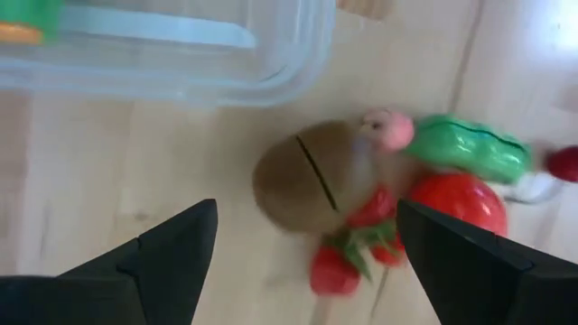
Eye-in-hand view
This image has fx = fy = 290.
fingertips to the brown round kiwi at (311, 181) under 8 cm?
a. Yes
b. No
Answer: a
